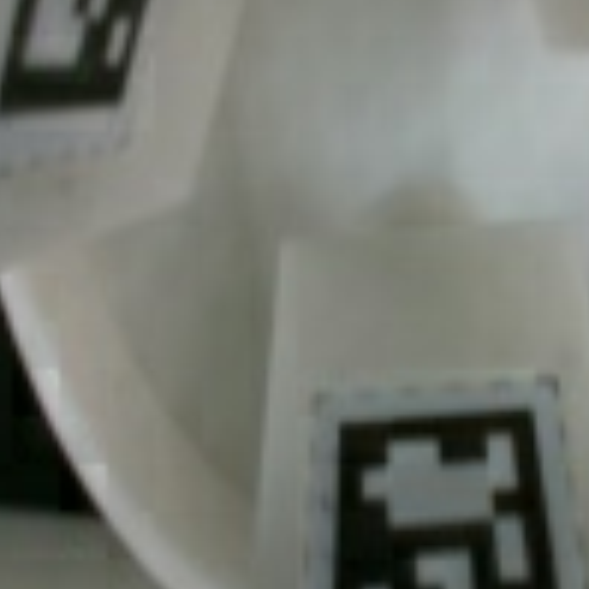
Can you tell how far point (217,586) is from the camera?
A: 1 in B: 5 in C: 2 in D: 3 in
B
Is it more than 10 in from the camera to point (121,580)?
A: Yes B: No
B
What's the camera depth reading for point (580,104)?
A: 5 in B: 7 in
A
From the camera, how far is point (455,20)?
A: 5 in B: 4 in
A
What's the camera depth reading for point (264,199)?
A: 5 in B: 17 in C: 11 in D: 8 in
A
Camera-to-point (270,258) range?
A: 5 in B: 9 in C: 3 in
A
